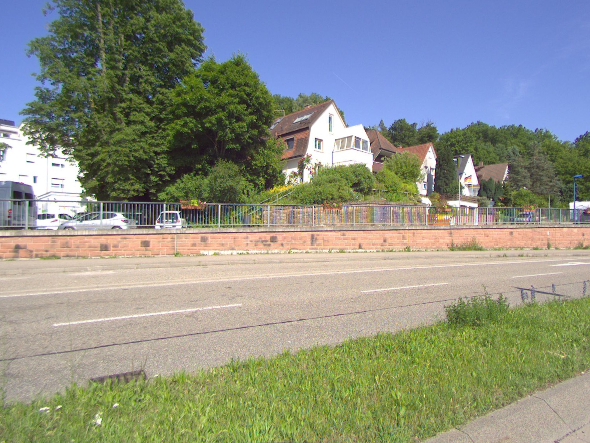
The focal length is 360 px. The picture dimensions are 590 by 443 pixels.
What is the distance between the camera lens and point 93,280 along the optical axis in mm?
8767

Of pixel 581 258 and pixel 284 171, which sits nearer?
pixel 581 258

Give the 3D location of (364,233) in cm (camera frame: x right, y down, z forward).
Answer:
(357, 61, 1866)

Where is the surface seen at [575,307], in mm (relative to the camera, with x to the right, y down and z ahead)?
(4392, 1297, 5774)

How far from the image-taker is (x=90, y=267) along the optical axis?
35.5ft

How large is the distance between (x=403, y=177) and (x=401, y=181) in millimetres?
4951

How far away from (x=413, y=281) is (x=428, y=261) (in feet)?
18.4

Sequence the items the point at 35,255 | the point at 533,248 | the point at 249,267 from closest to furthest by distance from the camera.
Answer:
1. the point at 249,267
2. the point at 35,255
3. the point at 533,248

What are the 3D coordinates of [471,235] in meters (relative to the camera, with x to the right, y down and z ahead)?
(10.27, 0.80, 21.38)

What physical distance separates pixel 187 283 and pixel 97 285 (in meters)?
1.98

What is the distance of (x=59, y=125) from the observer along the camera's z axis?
25.5 meters

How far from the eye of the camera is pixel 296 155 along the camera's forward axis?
34.5m

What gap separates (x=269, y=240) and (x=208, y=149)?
47.3 feet

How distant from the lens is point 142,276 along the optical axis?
9.48 m

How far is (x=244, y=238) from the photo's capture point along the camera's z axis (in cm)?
1616

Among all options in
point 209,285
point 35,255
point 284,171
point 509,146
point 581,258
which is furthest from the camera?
point 509,146

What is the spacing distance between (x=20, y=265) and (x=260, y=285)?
7178 mm

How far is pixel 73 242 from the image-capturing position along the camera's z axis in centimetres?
1300

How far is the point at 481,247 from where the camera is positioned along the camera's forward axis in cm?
2082

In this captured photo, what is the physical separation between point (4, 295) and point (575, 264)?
18.2 m

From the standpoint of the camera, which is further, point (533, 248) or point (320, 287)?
point (533, 248)

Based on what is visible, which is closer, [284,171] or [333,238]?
[333,238]

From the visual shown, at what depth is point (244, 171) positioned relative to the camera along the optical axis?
29.4 m
